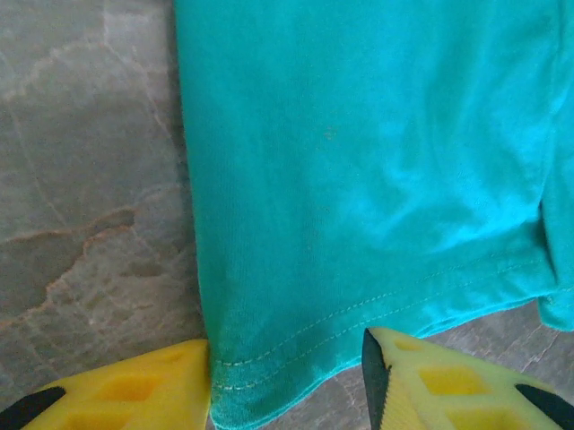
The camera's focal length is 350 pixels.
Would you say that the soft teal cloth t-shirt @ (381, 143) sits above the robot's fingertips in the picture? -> yes
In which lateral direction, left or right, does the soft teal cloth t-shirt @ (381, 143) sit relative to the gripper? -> right
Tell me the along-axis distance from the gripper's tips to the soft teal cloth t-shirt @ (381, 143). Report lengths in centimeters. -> approximately 3.8cm
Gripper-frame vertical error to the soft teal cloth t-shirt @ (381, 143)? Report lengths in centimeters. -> up by 4.5cm
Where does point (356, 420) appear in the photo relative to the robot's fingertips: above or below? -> below
